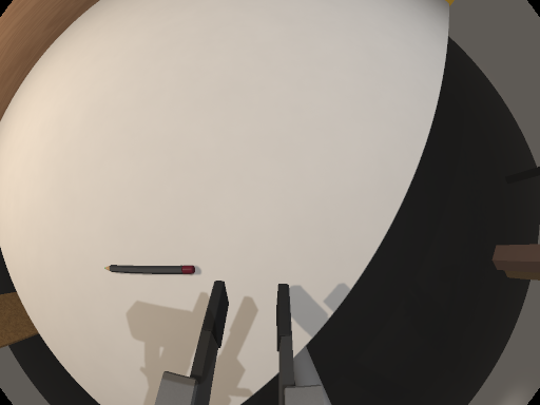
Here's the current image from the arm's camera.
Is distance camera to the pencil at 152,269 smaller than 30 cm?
yes
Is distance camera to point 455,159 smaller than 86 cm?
no
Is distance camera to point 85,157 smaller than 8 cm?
no
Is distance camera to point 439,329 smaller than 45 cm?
no
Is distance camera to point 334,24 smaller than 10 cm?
no
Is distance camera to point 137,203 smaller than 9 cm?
no
